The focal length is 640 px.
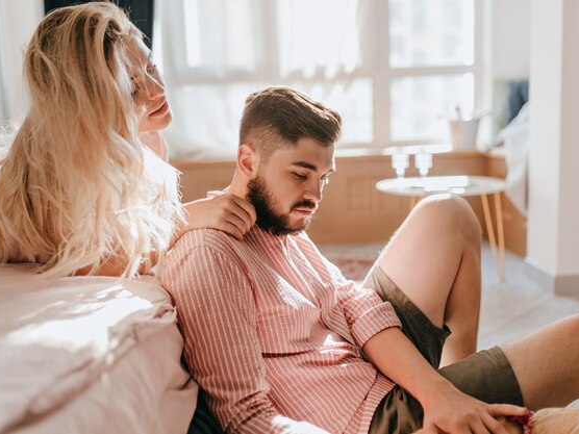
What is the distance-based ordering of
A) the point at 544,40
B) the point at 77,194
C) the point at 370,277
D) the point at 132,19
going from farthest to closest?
the point at 132,19, the point at 544,40, the point at 370,277, the point at 77,194

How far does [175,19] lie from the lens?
4280 mm

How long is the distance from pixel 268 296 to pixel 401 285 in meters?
0.40

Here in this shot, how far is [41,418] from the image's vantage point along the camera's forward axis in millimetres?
596

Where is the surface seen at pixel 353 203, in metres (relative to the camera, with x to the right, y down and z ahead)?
(0.42, -0.09, 4.22)

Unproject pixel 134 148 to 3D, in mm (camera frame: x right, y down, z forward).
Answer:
(-254, -113, 1063)

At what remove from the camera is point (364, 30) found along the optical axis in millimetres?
4256

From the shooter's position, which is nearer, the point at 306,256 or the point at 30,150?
the point at 30,150

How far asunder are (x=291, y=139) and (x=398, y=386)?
0.51m

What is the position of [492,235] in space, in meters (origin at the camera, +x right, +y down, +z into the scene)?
(1.08, 0.10, 3.41)

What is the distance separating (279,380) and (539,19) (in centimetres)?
249

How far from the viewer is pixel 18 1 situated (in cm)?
351

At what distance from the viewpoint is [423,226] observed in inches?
56.4

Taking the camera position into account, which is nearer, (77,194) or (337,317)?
(77,194)

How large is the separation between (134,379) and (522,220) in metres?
3.20

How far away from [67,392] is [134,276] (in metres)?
0.47

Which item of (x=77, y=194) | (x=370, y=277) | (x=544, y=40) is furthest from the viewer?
(x=544, y=40)

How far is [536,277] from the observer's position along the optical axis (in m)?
3.08

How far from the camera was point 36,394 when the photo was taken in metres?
0.60

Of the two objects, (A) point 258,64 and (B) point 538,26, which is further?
(A) point 258,64

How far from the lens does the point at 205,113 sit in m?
4.36

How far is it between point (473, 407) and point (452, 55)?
3771 mm

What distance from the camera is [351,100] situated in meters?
4.45
